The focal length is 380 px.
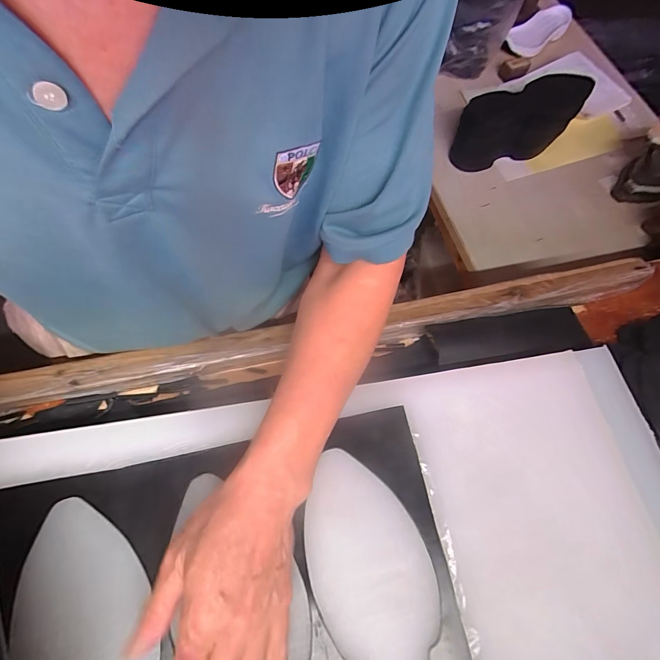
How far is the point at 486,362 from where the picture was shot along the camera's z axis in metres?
0.415

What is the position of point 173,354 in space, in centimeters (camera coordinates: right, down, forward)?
(-16.4, 2.6, 39.6)

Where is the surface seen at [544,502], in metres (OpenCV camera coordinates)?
(0.189, 0.152, 0.332)

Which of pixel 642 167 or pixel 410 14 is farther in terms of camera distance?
pixel 642 167

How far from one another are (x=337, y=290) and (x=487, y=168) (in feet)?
2.353

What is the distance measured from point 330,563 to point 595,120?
116.3 centimetres

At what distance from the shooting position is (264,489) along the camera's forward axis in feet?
0.902

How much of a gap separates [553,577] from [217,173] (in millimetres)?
397

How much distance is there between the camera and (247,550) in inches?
10.20

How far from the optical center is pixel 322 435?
1.000 ft

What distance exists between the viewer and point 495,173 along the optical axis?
847 millimetres

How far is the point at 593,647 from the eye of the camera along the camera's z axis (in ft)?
0.974

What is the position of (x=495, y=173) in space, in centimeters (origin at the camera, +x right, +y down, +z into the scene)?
(37.1, -35.1, 84.7)

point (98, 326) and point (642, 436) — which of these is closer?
point (98, 326)

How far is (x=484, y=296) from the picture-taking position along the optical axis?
465 mm

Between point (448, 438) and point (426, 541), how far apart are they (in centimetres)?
8.9

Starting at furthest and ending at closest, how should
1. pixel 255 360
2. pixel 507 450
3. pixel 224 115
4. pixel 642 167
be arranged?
pixel 642 167, pixel 255 360, pixel 507 450, pixel 224 115

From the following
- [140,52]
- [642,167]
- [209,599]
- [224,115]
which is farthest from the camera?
[642,167]

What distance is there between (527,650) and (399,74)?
42.5 cm

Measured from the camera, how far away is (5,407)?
369mm

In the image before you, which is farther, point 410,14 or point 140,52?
point 410,14

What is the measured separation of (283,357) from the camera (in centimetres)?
41.1

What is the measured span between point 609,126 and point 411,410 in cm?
107.3
